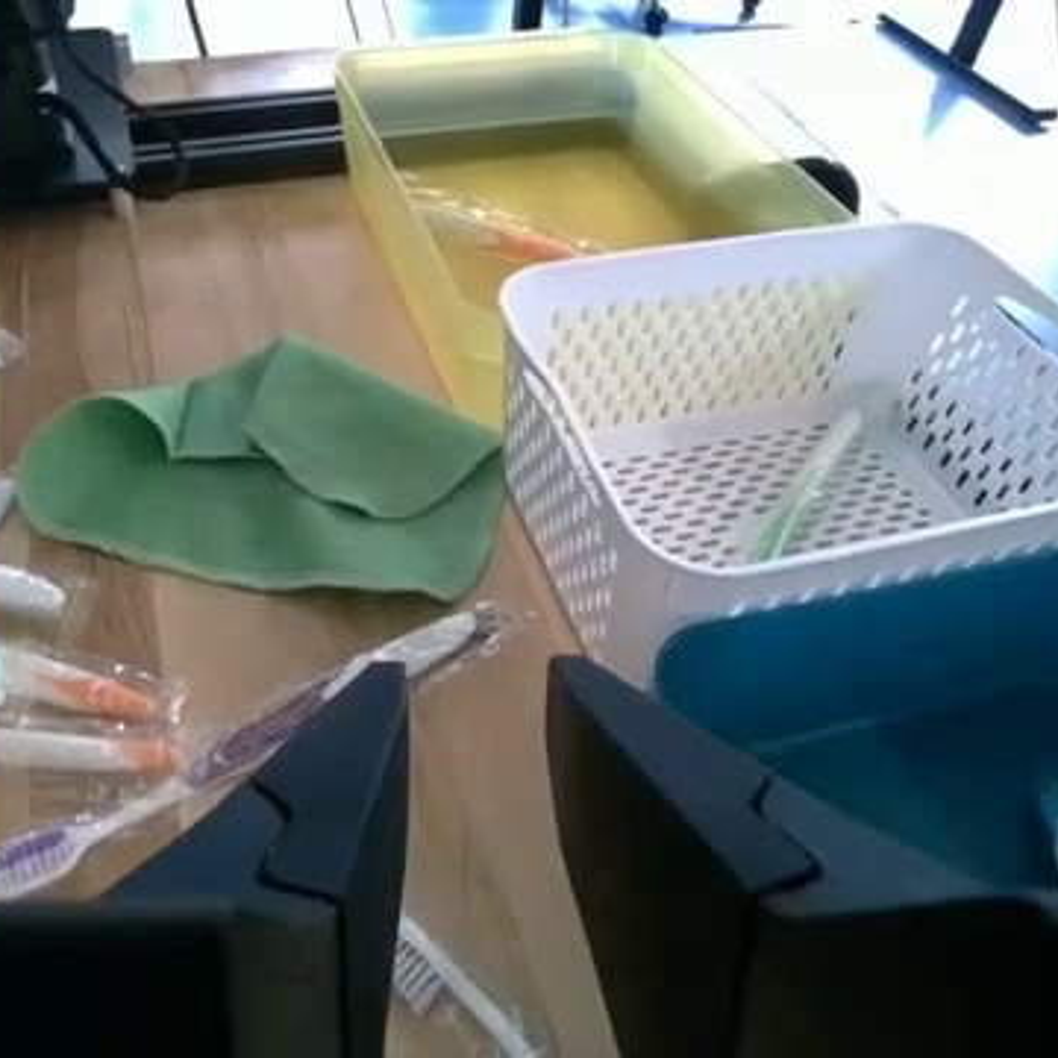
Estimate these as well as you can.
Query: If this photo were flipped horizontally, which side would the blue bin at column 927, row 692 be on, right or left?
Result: left
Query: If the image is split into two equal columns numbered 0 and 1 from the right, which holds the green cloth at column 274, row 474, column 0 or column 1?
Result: column 1
